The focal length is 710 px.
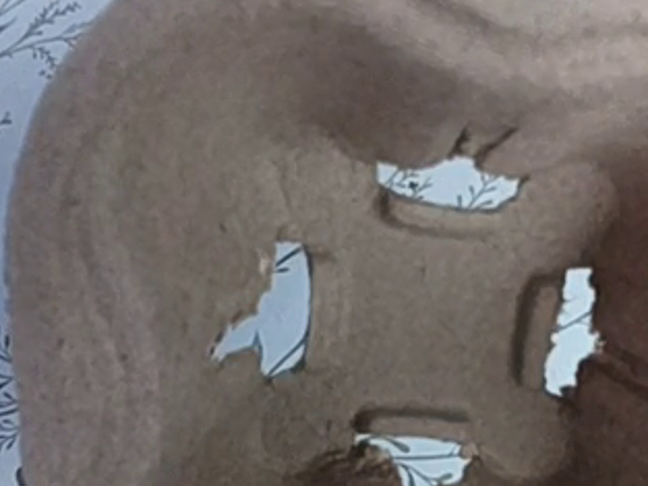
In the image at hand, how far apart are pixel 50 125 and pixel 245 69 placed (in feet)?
0.072

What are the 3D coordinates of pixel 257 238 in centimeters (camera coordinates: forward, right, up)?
(10.0, -0.9, 0.1)

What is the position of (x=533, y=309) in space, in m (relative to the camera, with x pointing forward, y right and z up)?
(0.111, 0.034, -0.011)

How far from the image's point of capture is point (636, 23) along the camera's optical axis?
0.214 ft

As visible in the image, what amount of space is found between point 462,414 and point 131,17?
3.27 inches

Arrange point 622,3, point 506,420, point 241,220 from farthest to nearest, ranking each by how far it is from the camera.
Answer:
point 506,420 → point 241,220 → point 622,3

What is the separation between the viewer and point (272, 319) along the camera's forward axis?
0.264 m

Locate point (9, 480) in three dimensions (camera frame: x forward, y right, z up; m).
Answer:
(0.248, -0.126, -0.089)

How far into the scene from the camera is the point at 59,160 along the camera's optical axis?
0.069 meters

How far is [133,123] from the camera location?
72 millimetres

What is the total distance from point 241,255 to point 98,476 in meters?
0.036

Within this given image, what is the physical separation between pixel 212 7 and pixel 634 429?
84mm

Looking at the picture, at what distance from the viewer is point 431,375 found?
4.52 inches

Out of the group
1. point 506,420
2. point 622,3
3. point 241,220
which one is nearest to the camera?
point 622,3

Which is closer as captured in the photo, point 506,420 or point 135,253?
point 135,253

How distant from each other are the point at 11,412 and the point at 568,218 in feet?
0.758

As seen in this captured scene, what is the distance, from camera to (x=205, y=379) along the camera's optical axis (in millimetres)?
92

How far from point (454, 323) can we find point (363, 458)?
29 millimetres

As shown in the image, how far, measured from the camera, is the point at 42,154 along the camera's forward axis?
0.069 meters

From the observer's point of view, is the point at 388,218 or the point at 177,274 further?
the point at 388,218

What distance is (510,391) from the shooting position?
0.114m

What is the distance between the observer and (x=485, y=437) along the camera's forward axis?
11.6cm

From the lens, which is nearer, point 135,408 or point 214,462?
point 135,408
